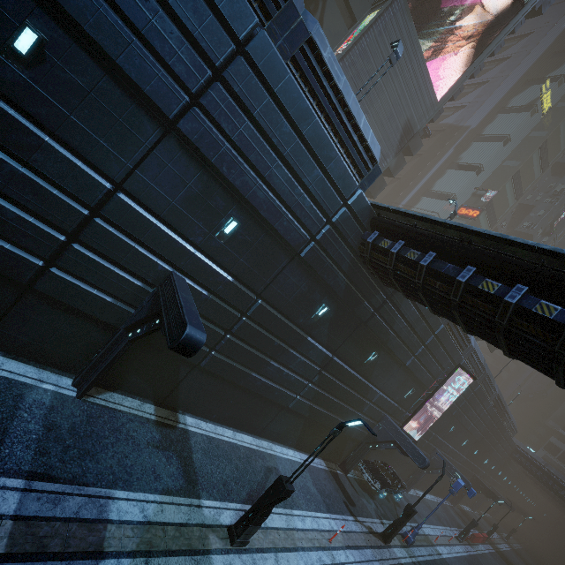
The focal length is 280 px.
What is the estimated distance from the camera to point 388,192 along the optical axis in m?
52.2

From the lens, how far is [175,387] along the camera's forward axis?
38.1 feet

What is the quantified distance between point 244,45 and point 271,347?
1067cm

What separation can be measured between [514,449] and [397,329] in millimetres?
43355

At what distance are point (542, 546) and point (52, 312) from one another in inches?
5123

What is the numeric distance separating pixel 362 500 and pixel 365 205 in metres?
18.6

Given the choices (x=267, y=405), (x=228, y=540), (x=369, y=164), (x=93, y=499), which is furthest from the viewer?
(x=267, y=405)

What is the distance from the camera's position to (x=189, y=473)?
32.2 feet

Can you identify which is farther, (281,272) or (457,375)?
(457,375)

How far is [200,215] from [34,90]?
15.2 ft

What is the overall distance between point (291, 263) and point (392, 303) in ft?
22.8

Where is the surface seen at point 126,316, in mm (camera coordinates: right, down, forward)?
(-5119, 1117, 9281)

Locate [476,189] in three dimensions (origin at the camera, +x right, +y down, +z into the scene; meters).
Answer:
(30.05, -14.44, 43.81)

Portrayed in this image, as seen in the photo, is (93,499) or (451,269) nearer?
(93,499)

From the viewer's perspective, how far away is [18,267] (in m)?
7.52

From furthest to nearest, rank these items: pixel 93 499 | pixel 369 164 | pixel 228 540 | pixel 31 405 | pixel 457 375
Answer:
1. pixel 457 375
2. pixel 369 164
3. pixel 228 540
4. pixel 31 405
5. pixel 93 499

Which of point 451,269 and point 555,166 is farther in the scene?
point 555,166

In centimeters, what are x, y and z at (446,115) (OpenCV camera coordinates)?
(3197, -3266, 5516)

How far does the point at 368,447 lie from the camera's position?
19516 mm

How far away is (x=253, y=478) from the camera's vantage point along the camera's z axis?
12.1 m

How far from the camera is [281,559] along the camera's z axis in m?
9.73

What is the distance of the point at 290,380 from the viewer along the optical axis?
1405cm

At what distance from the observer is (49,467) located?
6875 millimetres
